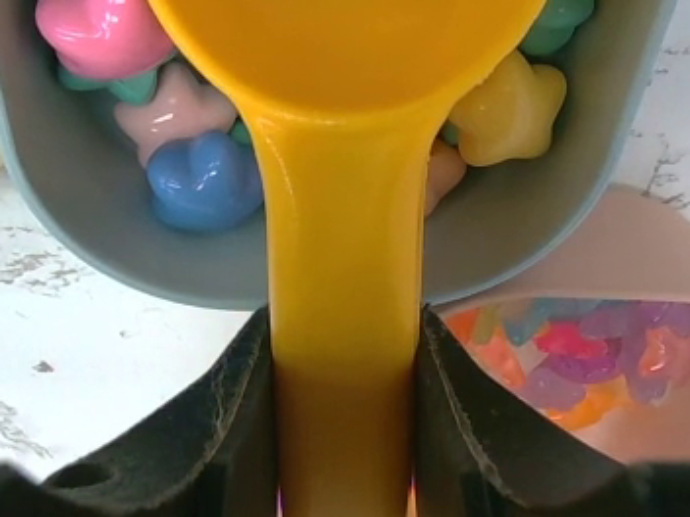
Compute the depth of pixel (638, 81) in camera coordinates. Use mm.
116
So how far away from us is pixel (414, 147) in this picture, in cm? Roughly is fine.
10
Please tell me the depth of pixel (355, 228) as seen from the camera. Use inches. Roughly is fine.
4
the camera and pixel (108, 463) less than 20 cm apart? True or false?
True.
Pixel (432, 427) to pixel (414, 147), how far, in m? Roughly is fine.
0.04
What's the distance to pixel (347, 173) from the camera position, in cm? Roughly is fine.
10
